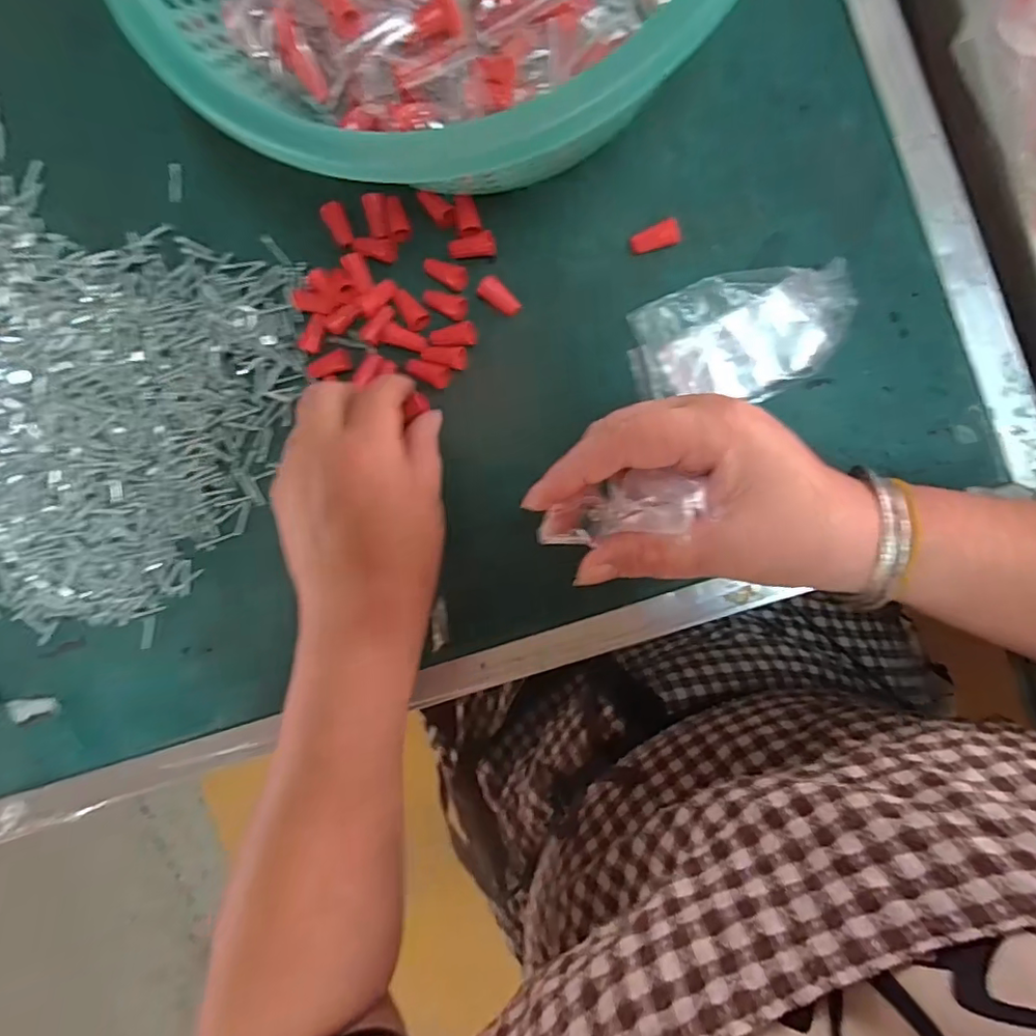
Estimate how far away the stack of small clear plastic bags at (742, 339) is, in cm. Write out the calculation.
Endpoints: (629, 353), (850, 323)
Real size: about 11.2 cm
Apparent size = sqrt((850 - 629)^2 + (353 - 323)^2) = 223 px
Focal length: about 590 px
Distance = focal length * real size / apparent size = 590 * 11.2 / 223 = 29.6 cm
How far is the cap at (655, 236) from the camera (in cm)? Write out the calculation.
Endpoints: (629, 245), (681, 228)
Real size: about 2.8 cm
Apparent size = sqrt((681 - 629)^2 + (245 - 228)^2) = 55 px
Distance = focal length * real size / apparent size = 590 * 2.8 / 55 = 30.0 cm
